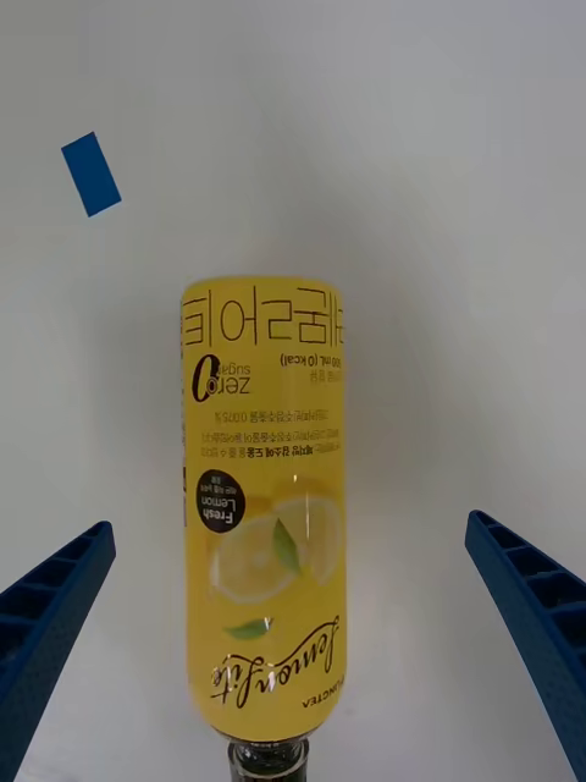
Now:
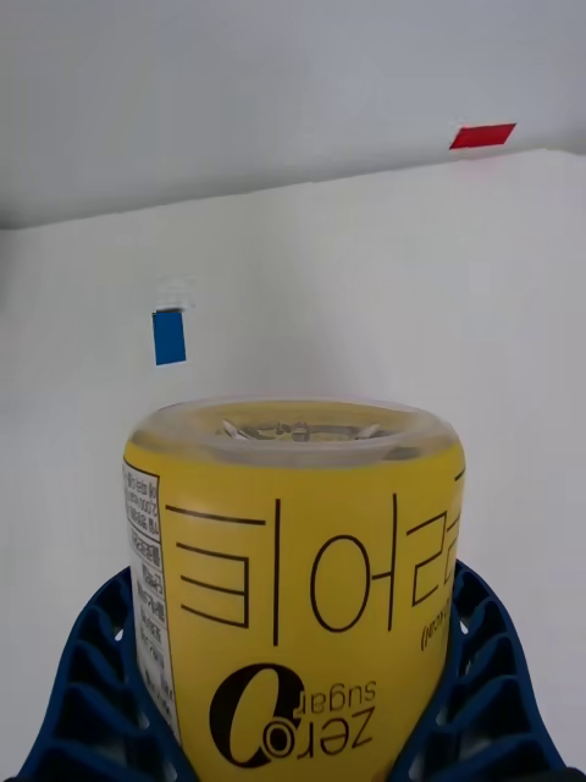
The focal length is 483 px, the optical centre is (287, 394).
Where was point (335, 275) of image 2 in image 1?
[278, 22]
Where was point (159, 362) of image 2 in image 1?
[92, 210]
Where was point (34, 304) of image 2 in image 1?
out of view
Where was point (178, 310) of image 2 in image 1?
[94, 140]
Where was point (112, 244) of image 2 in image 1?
out of view
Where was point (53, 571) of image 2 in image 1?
[58, 477]
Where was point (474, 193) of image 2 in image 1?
out of view
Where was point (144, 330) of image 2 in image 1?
[62, 179]
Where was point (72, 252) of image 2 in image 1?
out of view
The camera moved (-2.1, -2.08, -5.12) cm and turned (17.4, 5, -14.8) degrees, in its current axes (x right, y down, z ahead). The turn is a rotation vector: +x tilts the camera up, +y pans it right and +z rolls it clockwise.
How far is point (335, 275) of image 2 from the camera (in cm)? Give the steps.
Same point in image 1: (278, 22)
Lens distortion: too large to triangulate
Depth by eye ≈ 31.5 cm
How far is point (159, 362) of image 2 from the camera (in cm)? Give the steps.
Same point in image 1: (92, 210)
Lens distortion: small
With the camera's turn undone = (92, 210) rotated by (-17.4, -5, 14.8) degrees = (93, 314)
Disparity in x = 93 - 159 = -66 px
Pixels from centre = 93 - 287 = -194 px
Depth = (focal length × move right - pixels from centre × move ahead) / disparity = (483 × (-2.1) - (-194) × (-5.12)) / (-66) = (-1014.3 - 993.28) / (-66) = -2007.58 / (-66) = 30.4 cm
